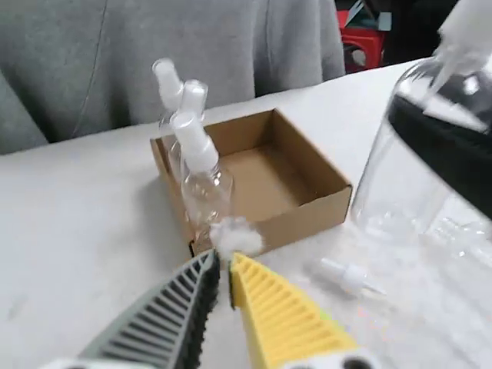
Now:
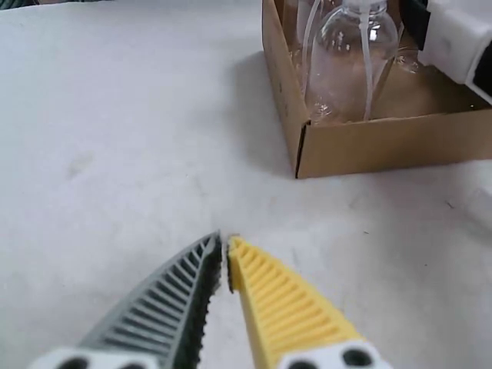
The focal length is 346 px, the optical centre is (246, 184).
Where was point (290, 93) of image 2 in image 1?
[178, 218]
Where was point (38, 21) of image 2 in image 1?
out of view
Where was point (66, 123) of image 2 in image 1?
out of view
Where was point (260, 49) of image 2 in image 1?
[157, 175]
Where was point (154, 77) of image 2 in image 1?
[72, 213]
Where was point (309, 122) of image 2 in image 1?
[192, 241]
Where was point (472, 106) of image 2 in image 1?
[311, 192]
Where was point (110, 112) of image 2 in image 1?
[37, 254]
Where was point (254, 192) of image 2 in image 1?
hidden
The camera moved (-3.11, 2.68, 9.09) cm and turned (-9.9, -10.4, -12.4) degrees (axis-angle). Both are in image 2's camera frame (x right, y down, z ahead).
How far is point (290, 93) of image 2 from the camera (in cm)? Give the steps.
Same point in image 1: (178, 218)
Lens distortion: small
Without the rotation = (178, 218) rotated by (9.9, 10.4, 12.4) degrees = (242, 150)
Parallax in y = 150 - 93 = 57 px
Pixels from centre = 150 - 184 = -34 px
Depth = (focal length × move down - pixels from centre × move ahead) / parallax = (346 × 2.68 - (-34) × 9.09) / 57 = (927.28 - (-309.06)) / 57 = 1236.34 / 57 = 21.7 cm
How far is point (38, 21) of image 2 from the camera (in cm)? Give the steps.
Same point in image 1: out of view, so can't triangulate
Estimated depth ≈ 38.6 cm
